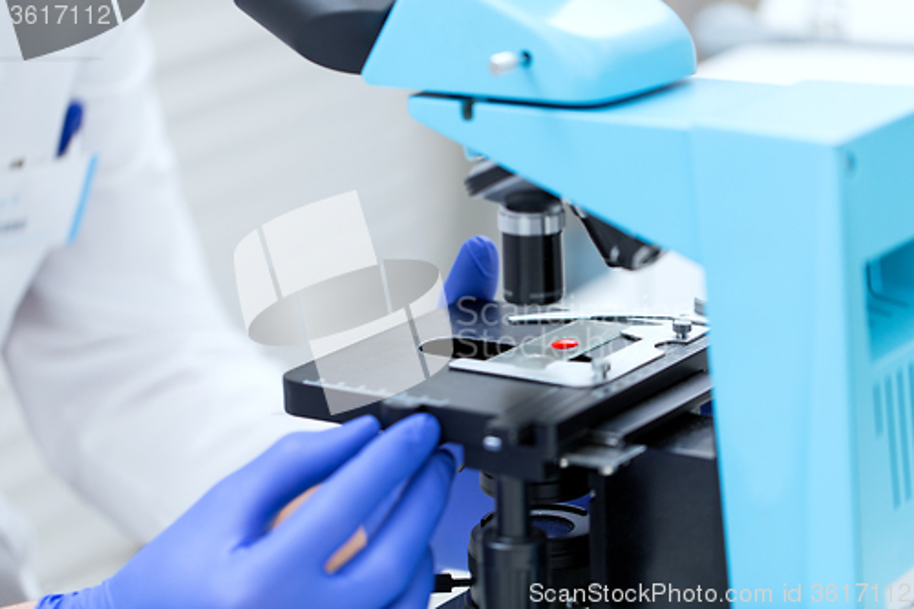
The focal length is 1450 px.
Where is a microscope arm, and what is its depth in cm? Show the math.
Position in the image: (604, 152)
Endpoints: (410, 112), (691, 163)
Size in the image = √((691 − 410)² + (163 − 112)²) = 286 px
Physical size ≈ 11.0 cm
Distance from the camera = focal length × physical size / size in the image = 1450 × 11.0 / 286 = 55.8 cm
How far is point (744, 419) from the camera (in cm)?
53.7
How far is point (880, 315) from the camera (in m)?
0.573
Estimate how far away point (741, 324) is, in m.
0.530
